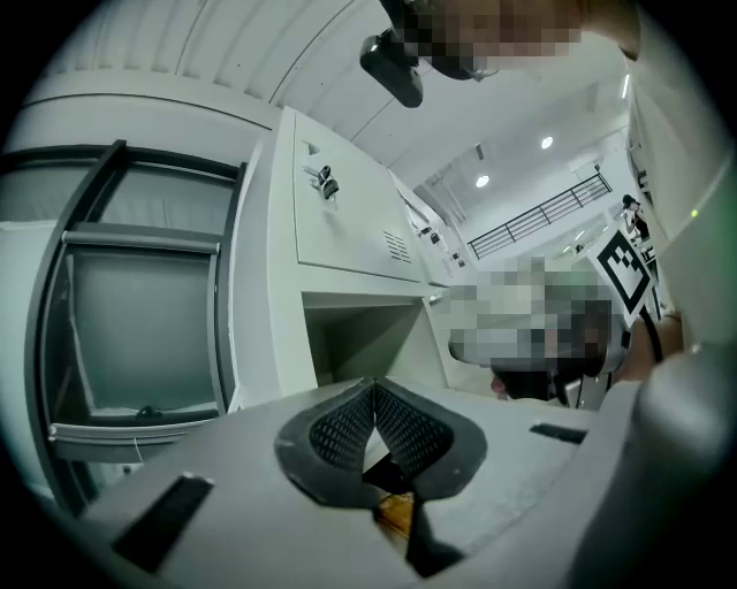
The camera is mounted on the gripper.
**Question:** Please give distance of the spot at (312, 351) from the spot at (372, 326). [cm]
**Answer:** The distance is about 25.0 cm.

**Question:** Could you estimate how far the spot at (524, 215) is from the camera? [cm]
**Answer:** The spot at (524, 215) sits about 428.5 cm away.

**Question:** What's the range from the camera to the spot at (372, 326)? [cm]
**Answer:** The depth is 44.7 cm.

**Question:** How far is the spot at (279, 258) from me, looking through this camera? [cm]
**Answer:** Depth: 14.9 cm.

